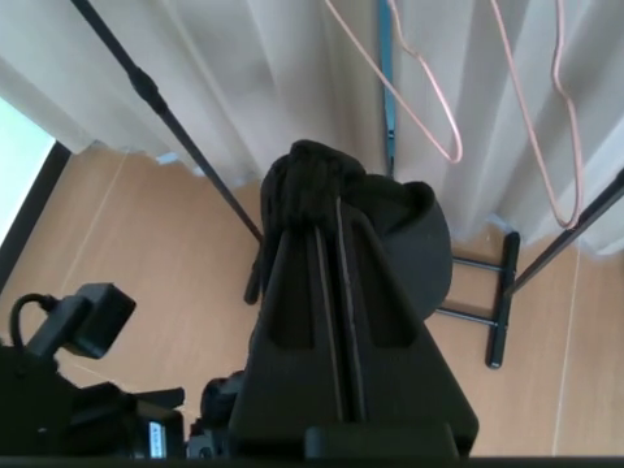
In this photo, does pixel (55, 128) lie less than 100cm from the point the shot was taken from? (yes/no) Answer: No
